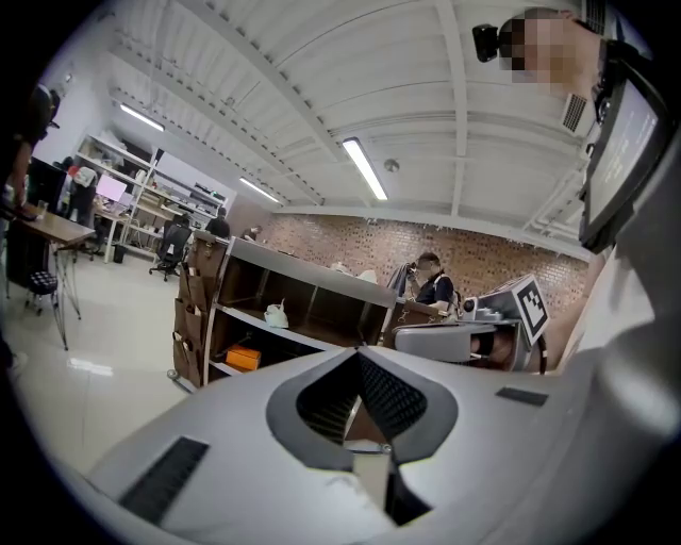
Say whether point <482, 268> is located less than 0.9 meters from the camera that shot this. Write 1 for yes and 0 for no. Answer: 0
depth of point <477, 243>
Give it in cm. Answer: 204.4
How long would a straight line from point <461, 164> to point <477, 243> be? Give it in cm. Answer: 124.3
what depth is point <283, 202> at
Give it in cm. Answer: 431.0
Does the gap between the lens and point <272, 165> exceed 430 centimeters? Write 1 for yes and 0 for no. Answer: 0
